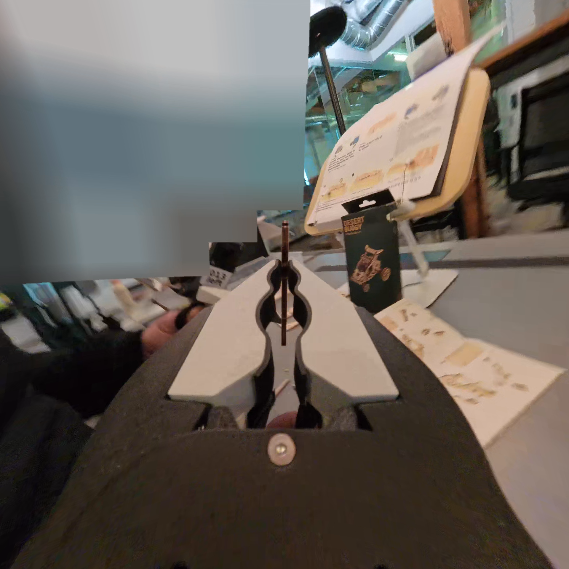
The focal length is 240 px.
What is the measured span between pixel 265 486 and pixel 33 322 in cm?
263.8

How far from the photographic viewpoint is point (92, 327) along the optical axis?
2332mm

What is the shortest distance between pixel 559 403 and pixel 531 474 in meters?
0.076

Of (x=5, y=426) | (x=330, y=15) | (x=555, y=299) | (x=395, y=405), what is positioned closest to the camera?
(x=395, y=405)

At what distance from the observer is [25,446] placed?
0.192 m

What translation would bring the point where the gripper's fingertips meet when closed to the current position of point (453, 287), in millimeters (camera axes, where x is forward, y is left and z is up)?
(276, -302, -19)

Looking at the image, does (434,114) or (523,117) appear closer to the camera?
(434,114)

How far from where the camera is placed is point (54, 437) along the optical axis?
0.215 meters

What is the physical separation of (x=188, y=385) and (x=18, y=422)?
261 mm

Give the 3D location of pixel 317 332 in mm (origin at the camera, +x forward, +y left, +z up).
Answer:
(83, -11, -17)

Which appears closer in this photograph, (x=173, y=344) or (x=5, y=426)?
(x=173, y=344)

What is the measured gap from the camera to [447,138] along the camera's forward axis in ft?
1.158

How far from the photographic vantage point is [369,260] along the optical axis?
1.295 feet

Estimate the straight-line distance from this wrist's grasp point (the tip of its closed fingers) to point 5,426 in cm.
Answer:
27.0

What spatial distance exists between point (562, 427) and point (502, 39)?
4357mm

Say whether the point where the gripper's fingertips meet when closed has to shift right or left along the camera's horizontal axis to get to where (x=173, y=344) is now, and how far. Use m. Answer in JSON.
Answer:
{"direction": "left", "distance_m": 0.037}

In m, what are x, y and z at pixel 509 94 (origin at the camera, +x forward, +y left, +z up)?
(2.935, -2.771, 2.334)

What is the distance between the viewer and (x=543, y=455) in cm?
17.4

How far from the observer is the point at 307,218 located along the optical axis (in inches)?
23.17

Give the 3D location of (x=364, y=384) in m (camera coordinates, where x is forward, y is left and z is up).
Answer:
(0.067, -0.022, -0.028)

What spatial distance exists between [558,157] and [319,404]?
94.83 inches

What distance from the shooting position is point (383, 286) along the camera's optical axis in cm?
38.4

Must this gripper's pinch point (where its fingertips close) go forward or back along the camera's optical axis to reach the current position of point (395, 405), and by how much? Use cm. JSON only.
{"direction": "back", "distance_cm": 9.1}

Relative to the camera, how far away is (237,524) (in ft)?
0.132

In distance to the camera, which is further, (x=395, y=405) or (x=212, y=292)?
(x=212, y=292)

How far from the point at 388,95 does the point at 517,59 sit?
3.647 meters

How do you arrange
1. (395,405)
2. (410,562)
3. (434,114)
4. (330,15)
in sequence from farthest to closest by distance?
(330,15)
(434,114)
(395,405)
(410,562)
